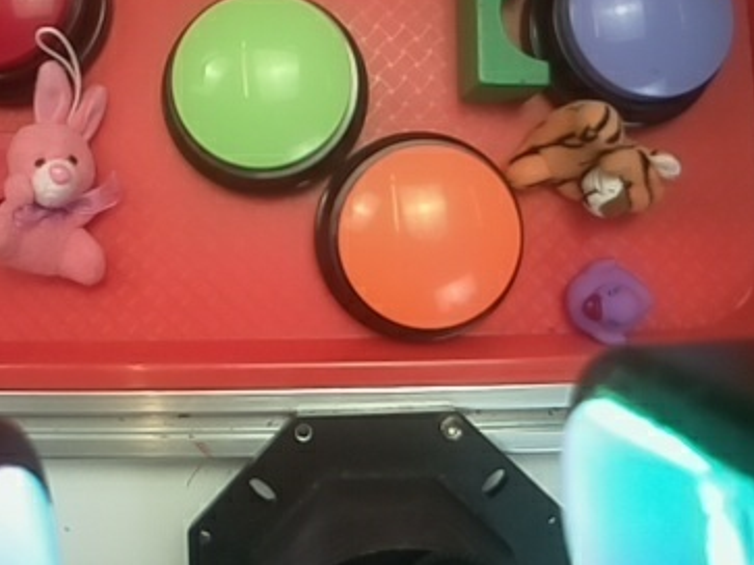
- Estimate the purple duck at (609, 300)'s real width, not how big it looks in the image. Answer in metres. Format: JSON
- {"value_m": 0.032}
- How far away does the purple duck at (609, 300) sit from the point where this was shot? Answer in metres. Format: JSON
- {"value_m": 0.286}
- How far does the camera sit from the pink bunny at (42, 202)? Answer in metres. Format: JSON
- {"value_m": 0.280}
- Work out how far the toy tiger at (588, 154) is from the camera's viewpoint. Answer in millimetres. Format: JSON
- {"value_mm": 275}
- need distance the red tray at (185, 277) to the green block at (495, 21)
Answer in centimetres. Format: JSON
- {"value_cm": 16.8}
